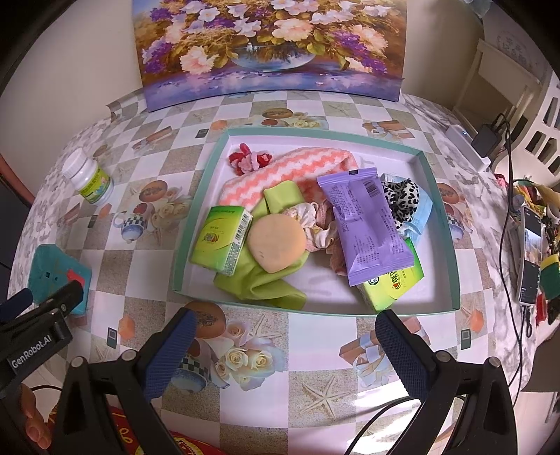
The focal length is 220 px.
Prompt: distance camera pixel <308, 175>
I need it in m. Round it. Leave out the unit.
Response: 0.23

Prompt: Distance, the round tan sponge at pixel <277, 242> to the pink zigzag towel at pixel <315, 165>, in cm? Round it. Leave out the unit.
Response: 11

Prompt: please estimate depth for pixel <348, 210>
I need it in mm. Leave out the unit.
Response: 181

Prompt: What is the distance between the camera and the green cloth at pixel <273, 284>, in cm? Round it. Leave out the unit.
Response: 19

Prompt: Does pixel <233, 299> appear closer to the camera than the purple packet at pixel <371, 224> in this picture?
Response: no

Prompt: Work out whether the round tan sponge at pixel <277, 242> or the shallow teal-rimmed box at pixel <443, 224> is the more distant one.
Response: shallow teal-rimmed box

